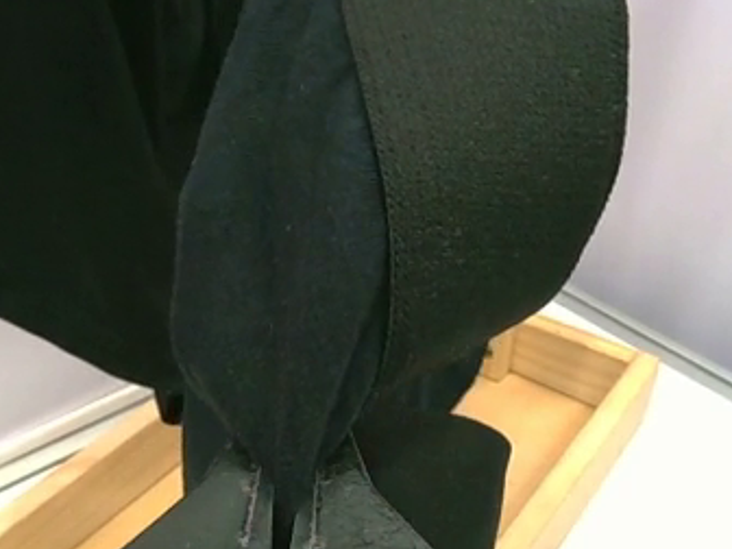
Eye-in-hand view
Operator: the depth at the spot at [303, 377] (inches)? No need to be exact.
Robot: 5 inches
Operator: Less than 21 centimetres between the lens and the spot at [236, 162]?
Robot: yep
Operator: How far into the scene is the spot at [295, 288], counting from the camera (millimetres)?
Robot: 118 millimetres
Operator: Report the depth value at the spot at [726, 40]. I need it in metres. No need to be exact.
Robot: 0.61 metres
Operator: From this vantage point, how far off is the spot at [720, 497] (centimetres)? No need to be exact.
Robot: 52 centimetres
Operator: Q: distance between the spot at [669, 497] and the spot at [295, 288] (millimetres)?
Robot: 467 millimetres
